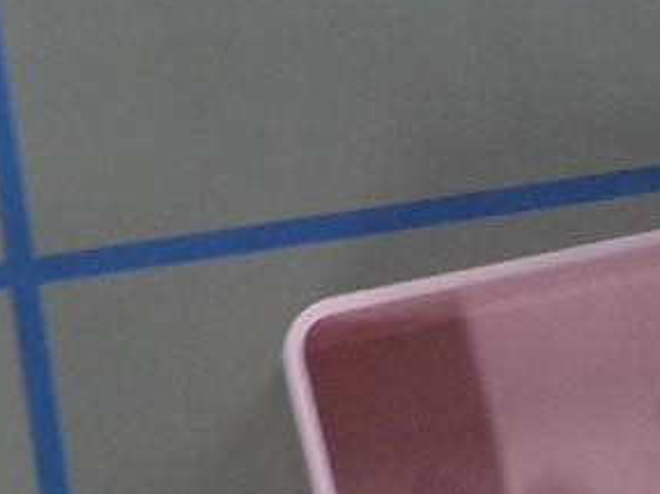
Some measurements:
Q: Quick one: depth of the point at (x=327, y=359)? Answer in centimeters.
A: 37.7 centimeters.
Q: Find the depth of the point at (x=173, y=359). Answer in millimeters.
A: 373 millimeters.
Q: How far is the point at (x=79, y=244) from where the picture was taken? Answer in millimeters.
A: 373 millimeters.
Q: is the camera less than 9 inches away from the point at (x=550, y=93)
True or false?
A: False.
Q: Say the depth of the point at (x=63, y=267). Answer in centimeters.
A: 37.1 centimeters.
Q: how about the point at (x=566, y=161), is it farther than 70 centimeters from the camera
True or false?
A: False.
